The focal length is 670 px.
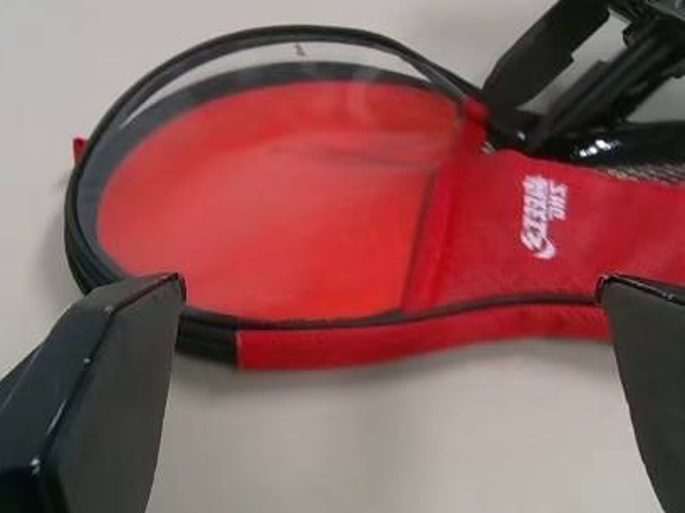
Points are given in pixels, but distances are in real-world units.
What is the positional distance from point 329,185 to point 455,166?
2.03 inches

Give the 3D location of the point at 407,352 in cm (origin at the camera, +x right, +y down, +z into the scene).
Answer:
(2.2, 3.2, 22.2)

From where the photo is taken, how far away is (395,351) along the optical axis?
22.1cm

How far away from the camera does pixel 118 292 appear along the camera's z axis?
0.281 ft

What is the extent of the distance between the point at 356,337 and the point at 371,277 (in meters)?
0.027

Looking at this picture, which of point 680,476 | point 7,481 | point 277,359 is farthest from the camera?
point 277,359

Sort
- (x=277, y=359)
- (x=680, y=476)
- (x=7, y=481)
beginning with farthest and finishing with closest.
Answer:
(x=277, y=359)
(x=680, y=476)
(x=7, y=481)

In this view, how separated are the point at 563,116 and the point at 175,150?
162 mm

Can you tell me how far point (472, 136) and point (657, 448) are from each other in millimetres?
209

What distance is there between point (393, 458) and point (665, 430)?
0.437ft

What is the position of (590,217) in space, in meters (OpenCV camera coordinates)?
(0.090, -0.014, 0.240)

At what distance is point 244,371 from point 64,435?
181 mm

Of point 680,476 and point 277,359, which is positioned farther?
point 277,359

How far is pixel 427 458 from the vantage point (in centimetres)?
20.8

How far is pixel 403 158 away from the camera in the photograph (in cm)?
28.0

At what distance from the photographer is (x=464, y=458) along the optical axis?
206 millimetres

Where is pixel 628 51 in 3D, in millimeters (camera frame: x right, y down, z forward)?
(109, -78, 249)

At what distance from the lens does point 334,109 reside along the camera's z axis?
0.986ft

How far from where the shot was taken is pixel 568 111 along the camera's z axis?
264 mm

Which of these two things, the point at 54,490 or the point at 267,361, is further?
the point at 267,361

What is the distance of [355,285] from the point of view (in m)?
0.232

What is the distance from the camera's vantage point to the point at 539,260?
23.2cm
